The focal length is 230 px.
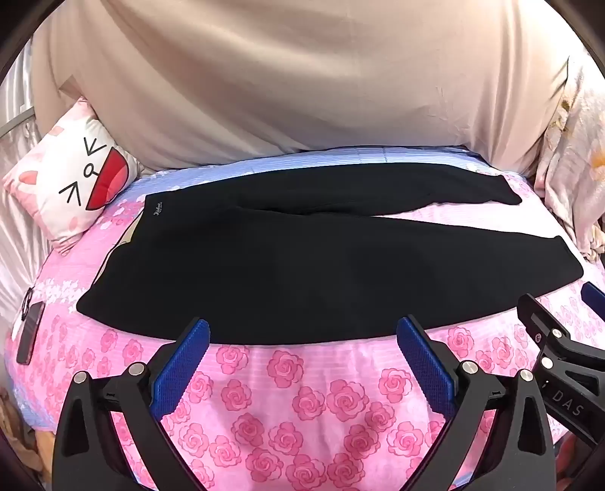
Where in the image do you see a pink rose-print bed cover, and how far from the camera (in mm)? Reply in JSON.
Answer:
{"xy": [302, 396], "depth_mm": 189}

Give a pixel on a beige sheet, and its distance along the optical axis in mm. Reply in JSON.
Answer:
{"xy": [302, 82], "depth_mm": 352}

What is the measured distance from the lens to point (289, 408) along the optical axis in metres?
0.18

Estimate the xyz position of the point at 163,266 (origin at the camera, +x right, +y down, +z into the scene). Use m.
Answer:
(-0.207, 0.017, 0.303)

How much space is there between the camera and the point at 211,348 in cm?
22.3

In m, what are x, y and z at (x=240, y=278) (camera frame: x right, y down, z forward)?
(-0.080, 0.029, 0.284)

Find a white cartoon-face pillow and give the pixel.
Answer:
(75, 181)

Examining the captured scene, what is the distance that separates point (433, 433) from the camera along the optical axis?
0.469ft

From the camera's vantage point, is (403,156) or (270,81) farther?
(403,156)

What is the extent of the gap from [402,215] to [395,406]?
28.8cm

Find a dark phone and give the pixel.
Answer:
(29,332)

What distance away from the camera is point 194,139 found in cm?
48.3

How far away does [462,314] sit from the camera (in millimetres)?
226

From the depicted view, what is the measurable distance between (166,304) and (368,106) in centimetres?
49.2

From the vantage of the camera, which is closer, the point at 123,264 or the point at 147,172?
the point at 123,264

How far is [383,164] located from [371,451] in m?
0.49

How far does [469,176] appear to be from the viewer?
1.392 feet

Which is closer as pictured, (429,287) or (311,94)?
(429,287)

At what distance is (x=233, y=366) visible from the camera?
0.21m

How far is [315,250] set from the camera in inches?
12.03

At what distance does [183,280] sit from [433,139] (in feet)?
2.00
